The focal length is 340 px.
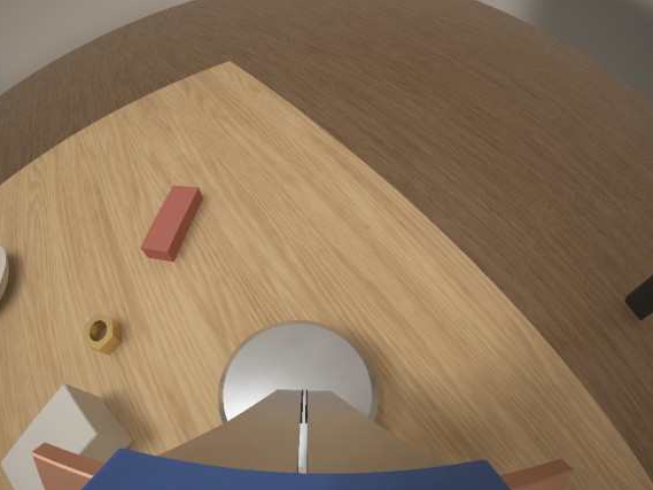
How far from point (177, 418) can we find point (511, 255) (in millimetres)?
1227

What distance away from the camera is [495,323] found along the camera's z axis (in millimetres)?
216

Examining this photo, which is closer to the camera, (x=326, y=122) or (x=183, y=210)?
(x=183, y=210)

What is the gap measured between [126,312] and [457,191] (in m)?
1.308

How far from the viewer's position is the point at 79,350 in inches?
7.82

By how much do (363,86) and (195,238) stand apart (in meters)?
1.775

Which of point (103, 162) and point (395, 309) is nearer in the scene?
point (395, 309)

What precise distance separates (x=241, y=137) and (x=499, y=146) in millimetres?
1548

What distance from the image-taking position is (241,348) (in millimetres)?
173

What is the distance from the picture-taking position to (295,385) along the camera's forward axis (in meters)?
0.162

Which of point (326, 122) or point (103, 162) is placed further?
point (326, 122)

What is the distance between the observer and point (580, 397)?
7.07 inches

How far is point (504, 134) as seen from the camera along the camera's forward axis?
155.0cm

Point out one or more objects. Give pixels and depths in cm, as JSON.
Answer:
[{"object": "can", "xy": [297, 367], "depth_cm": 16.7}, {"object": "block", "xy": [65, 429], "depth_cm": 13.0}, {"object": "nut", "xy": [95, 333], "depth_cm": 20.2}]

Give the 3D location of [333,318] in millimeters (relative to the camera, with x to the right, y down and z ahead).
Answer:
(5, 49, 220)

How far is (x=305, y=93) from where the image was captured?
171.3cm

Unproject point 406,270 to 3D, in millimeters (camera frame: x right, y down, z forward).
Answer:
(59, 18, 241)

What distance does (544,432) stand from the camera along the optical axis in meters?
0.169
